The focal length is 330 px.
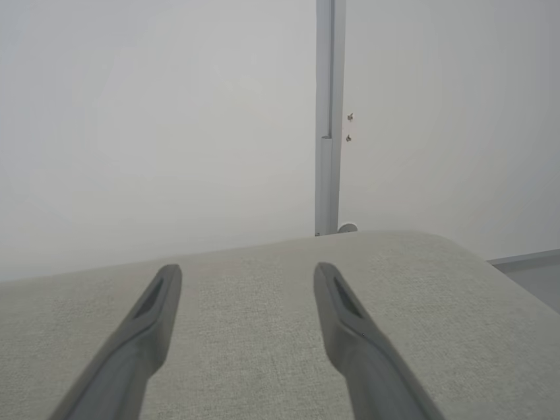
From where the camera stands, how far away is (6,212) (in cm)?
49.7

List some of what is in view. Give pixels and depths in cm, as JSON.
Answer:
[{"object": "pale wall", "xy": [82, 113], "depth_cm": 47.8}]

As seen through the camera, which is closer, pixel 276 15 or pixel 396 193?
pixel 276 15

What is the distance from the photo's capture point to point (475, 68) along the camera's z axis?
0.664m

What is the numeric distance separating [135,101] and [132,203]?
172 millimetres

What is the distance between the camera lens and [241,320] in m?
0.306

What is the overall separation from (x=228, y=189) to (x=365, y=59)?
0.332 metres

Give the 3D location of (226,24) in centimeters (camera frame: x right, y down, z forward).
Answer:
(-8.1, -28.3, 49.4)

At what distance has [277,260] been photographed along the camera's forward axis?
0.412 m

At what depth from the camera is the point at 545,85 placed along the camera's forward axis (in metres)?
0.719

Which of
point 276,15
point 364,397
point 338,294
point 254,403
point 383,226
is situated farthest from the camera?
point 383,226

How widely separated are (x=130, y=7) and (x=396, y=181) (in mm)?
569

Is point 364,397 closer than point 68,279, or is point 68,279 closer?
point 364,397

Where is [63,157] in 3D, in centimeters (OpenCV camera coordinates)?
(-35.1, -8.5, 49.3)

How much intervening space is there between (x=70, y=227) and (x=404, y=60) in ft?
2.189

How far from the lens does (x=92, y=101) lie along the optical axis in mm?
477

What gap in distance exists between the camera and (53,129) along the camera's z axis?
475 millimetres

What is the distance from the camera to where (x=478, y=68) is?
665 mm
